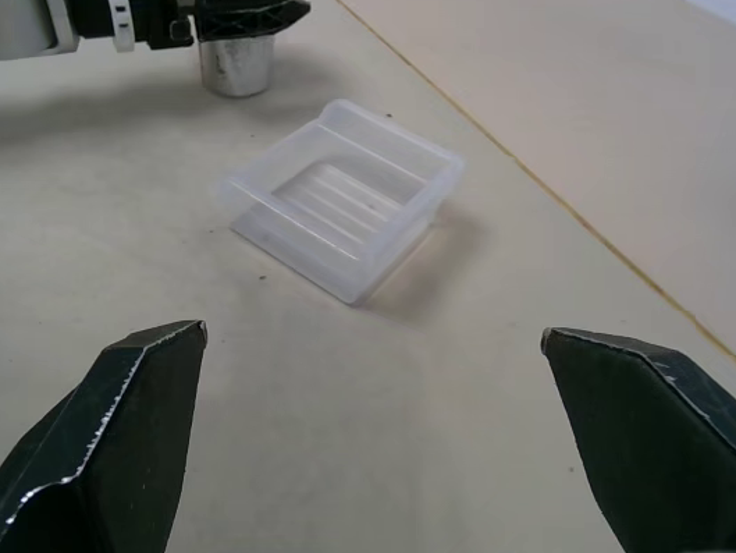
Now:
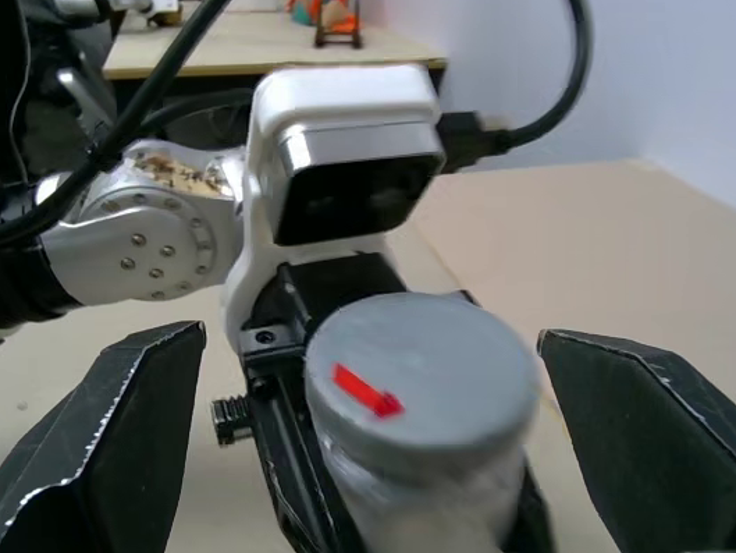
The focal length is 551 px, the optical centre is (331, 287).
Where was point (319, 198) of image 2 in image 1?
moved
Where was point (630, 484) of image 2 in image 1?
on the gripper
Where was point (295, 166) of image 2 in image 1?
out of view
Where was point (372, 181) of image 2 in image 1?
out of view
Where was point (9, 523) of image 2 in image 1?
on the gripper
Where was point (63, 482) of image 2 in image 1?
on the gripper
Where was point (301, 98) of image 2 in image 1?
out of view
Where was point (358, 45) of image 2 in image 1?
out of view
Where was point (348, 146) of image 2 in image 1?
out of view
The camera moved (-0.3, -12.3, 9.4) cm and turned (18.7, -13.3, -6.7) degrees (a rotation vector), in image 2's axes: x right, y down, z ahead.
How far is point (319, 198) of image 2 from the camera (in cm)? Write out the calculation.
Same point in image 1: it moved, so can't triangulate
Depth by eye ~ 13.4 cm
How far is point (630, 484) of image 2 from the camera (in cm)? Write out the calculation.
Same point in image 1: it moves with the camera, so can't triangulate
Depth by eye ~ 7.8 cm
